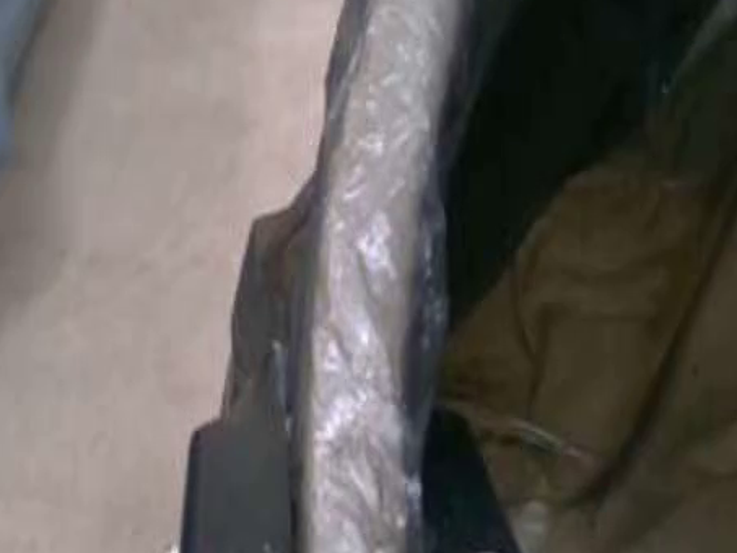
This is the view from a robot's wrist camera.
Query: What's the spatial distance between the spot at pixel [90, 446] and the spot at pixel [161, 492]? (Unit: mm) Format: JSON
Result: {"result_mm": 69}
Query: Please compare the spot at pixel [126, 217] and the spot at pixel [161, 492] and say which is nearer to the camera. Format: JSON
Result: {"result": "spot at pixel [161, 492]"}
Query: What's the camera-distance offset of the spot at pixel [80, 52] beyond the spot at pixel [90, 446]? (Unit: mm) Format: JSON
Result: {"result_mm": 302}
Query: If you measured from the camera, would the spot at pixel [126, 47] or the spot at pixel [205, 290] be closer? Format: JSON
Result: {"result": "spot at pixel [205, 290]"}
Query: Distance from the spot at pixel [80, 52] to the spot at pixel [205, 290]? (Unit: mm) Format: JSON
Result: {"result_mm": 341}
